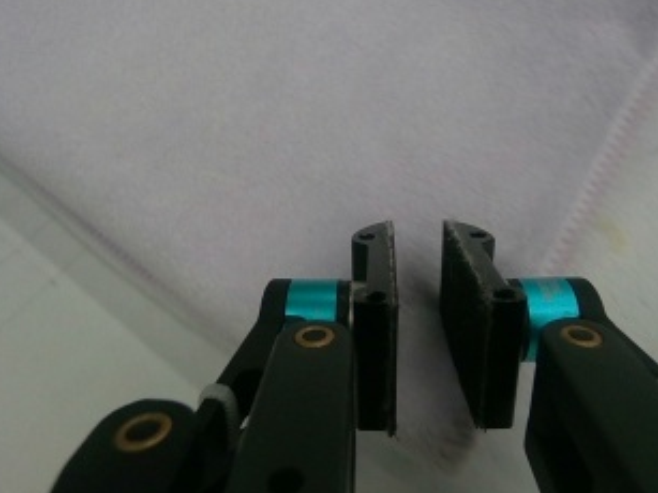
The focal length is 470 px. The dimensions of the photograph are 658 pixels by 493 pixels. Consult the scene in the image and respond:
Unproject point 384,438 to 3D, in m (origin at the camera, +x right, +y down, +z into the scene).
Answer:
(0.013, 0.043, 0.104)

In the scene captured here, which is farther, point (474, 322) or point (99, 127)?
point (99, 127)

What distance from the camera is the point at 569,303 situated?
0.238 ft

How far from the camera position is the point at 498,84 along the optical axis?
0.150 meters

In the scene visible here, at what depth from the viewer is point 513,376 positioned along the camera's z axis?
0.238 ft

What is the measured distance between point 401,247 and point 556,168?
0.168 feet

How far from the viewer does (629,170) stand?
0.409 ft

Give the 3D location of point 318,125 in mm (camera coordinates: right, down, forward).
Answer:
(-3, -40, 156)

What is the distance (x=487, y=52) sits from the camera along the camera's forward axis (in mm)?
159

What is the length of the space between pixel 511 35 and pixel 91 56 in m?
0.167

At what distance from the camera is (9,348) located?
13.5 centimetres

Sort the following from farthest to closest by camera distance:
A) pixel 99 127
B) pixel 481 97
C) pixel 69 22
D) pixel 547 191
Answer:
pixel 69 22 > pixel 99 127 > pixel 481 97 > pixel 547 191

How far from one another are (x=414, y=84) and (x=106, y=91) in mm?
118

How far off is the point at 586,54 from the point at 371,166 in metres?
0.084

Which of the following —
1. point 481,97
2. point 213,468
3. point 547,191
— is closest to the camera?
point 213,468

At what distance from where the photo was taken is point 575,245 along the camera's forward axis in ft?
0.383

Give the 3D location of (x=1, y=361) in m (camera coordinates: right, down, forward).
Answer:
(-0.088, 0.031, 0.133)

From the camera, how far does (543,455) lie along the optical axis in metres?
0.063

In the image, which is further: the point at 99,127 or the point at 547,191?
the point at 99,127

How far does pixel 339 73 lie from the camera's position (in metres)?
0.167

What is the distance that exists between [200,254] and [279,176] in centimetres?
3.4

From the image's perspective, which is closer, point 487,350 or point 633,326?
point 487,350
